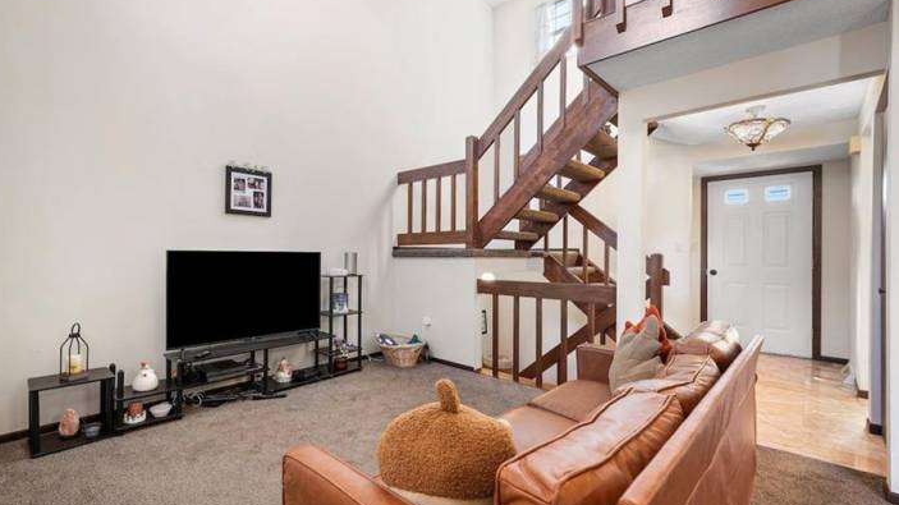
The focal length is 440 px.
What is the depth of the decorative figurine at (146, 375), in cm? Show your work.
Edge pixels: (144, 361), (144, 392)
True span ≈ 19.1 cm
Span in pixels = 392 − 361 = 31 px
Distance from the camera = focal length × true span / span in pixels = 440 × 19.1 / 31 = 271.1 cm
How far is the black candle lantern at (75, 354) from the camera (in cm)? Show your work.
Edge pixels: (74, 321), (74, 379)
True span ≈ 35.6 cm
Span in pixels = 379 − 321 = 58 px
Distance from the camera = focal length × true span / span in pixels = 440 × 35.6 / 58 = 270.1 cm
